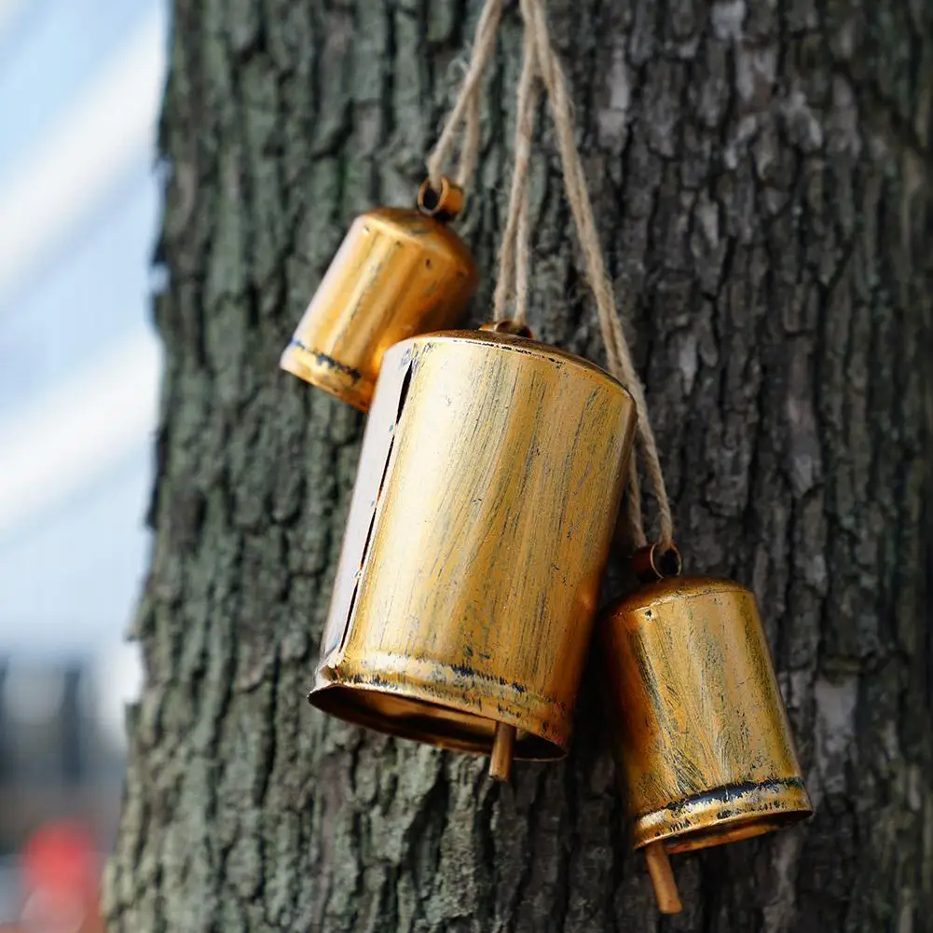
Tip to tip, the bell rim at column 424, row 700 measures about 3.4 inches.
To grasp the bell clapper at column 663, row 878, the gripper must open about 0.3 inches.
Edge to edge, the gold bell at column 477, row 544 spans 3.1 inches.
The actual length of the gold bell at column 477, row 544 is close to 5.0 inches.
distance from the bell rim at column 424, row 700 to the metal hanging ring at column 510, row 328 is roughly 4.9 inches
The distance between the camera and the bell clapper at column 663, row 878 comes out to 22.6 inches.
